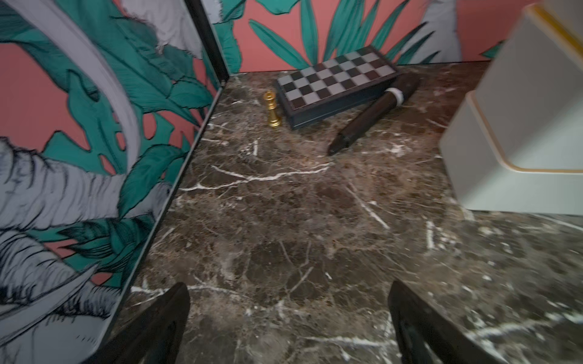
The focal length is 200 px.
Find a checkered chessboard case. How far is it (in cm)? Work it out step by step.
Pixel: (322, 90)
Opposite edges: (281, 106), (390, 63)
Span in pixels = √((390 - 281)² + (106 - 63)²) = 117 px
Real span ≈ 25.0 cm
Depth = focal length × real span / span in pixels = 200 × 25.0 / 117 = 42.7 cm
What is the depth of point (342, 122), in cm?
42.0
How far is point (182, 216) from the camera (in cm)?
36.0
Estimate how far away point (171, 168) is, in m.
0.45
